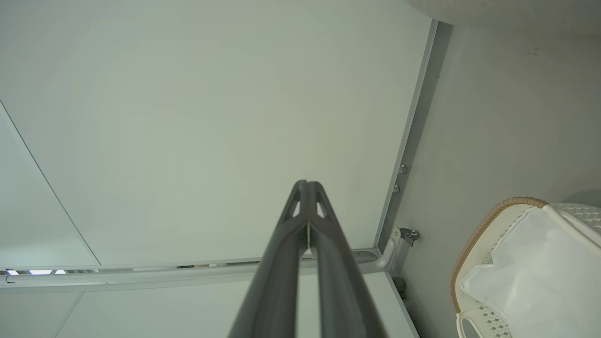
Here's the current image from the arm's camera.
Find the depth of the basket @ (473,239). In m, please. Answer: around 0.404 m
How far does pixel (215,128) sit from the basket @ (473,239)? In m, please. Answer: around 0.672 m
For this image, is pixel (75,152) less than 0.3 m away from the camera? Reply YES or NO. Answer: NO
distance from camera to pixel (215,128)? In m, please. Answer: around 0.684 m
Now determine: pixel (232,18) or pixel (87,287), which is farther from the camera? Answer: pixel (87,287)
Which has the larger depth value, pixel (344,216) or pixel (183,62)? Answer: pixel (344,216)
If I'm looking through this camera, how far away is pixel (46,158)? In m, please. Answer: around 0.663 m
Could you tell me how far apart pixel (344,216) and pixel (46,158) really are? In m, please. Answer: around 1.000 m
